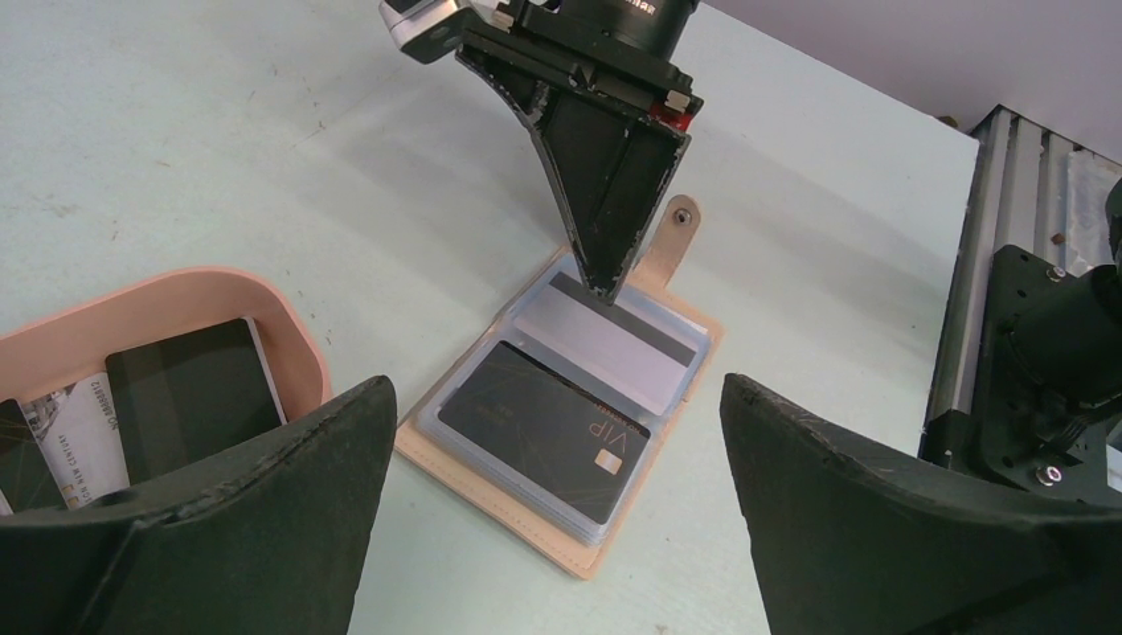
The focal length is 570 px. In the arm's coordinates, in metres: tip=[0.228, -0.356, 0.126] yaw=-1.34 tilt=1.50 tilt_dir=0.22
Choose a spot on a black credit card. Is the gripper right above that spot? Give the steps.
Black credit card: at (29, 488)
Spot straight below the gripper: (510, 512)
Gap right in the picture ≈ -0.174 m
Gap up in the picture ≈ -0.003 m
Picture right, in the arm's axes = (cos(yaw), sin(yaw)) = (cos(-1.34), sin(-1.34)) = (0.229, -0.973)
Picture up, in the arm's axes = (-sin(yaw), cos(yaw)) = (0.973, 0.229)
Move = gap right × picture right + gap up × picture up = -0.174 × (0.229, -0.973) + (-0.003) × (0.973, 0.229) = (-0.043, 0.169) m
New position = tip + move = (0.228, -0.356) + (-0.043, 0.169) = (0.185, -0.187) m
Distance to move = √((-0.043)² + 0.169²) = 0.174 m
Lined up (within 0.02 m)? 0.174 ≥ 0.02, so no
